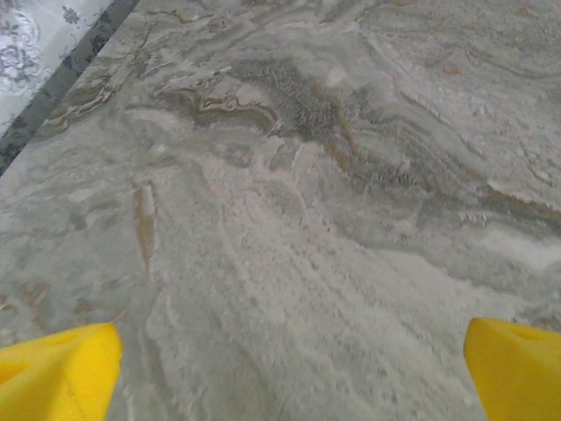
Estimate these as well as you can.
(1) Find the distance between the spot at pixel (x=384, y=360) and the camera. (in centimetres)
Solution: Approx. 14.2cm
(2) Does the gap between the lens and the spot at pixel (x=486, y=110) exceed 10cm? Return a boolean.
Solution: True
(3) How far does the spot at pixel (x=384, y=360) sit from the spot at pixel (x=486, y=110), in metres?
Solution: Approx. 0.139m
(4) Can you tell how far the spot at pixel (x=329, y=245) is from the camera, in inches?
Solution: Approx. 6.5in
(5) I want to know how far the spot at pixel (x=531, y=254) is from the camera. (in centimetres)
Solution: Approx. 14.9cm
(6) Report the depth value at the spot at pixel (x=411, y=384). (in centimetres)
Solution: Approx. 13.7cm
